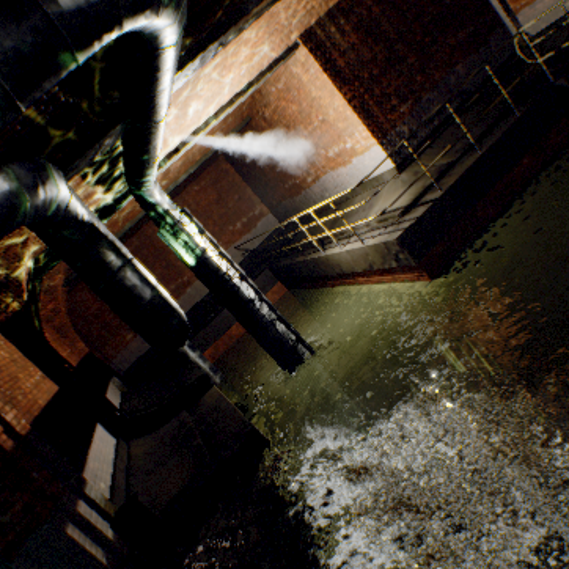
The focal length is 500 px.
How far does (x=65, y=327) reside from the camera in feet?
49.7

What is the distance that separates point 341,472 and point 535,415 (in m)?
5.49

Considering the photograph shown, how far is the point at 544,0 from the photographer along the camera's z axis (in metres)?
13.1

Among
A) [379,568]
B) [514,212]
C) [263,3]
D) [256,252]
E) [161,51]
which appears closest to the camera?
[379,568]

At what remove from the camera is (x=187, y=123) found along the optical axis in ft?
36.6

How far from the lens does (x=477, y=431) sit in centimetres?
1152

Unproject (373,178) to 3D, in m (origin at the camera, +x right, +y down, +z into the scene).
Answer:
(2.36, -2.75, 13.98)

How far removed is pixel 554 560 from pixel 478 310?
16.2 feet

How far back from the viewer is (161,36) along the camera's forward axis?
176 inches

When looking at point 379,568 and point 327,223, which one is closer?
point 379,568

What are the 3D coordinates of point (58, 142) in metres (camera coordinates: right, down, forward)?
(-2.62, -1.61, 5.92)

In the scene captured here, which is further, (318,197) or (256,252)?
(256,252)

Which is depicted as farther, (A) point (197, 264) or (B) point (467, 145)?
(B) point (467, 145)

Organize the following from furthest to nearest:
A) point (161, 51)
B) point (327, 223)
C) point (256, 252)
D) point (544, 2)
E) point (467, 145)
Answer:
point (256, 252)
point (327, 223)
point (544, 2)
point (467, 145)
point (161, 51)

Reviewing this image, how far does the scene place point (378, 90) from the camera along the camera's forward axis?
12945 mm

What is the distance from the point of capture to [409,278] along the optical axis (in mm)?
11369

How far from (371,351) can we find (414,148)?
23.9ft

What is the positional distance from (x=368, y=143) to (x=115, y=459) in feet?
31.3

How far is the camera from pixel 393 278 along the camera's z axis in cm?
1199

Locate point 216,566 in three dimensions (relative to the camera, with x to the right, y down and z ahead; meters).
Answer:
(-0.75, 3.11, 5.20)

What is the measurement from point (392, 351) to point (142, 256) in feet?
36.0

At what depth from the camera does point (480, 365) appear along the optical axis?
38.7 ft

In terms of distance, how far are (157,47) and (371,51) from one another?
9.52 metres
